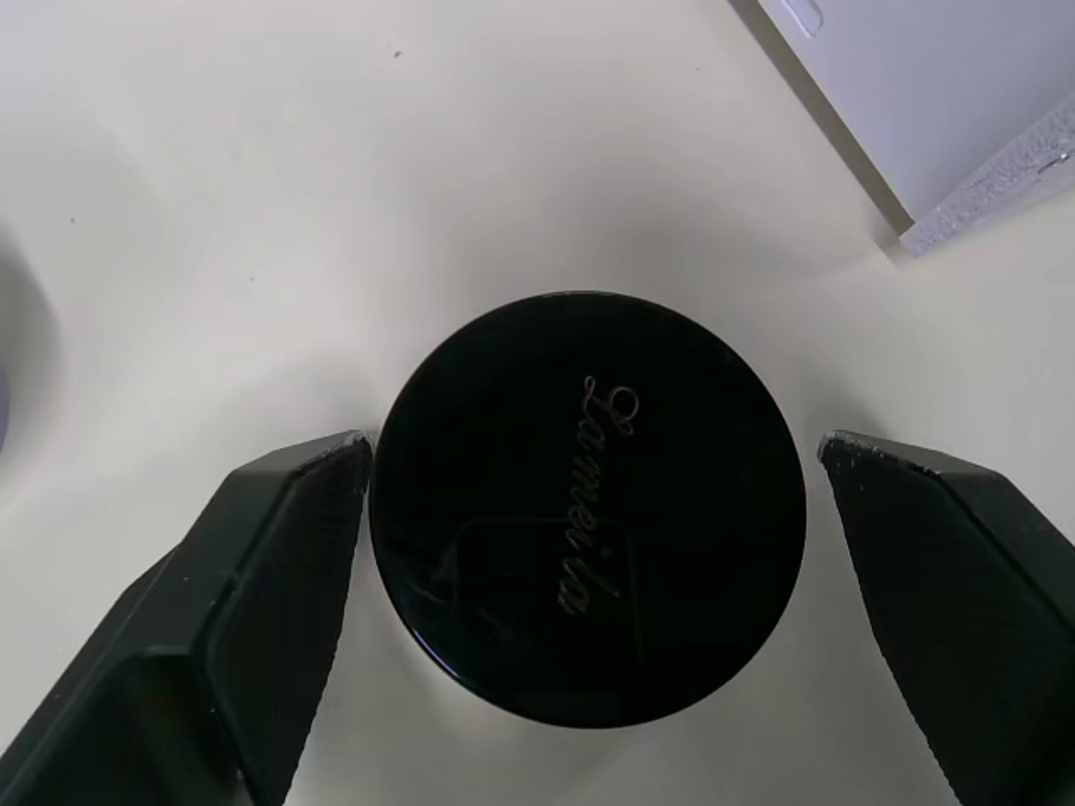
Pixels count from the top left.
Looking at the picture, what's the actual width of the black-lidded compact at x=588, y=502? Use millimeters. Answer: 52
